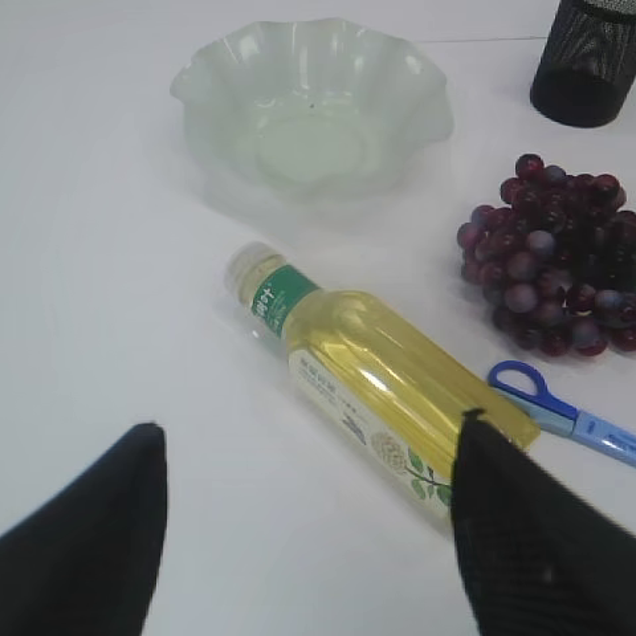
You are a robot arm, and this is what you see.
1. 0.16 metres forward along the gripper axis — would that still leave it short of the bottle?
Yep
2. In a straight line, how far is the blue scissors from the fingertips? Use m.
0.31
3. The bottle, left of the hand or right of it?
right
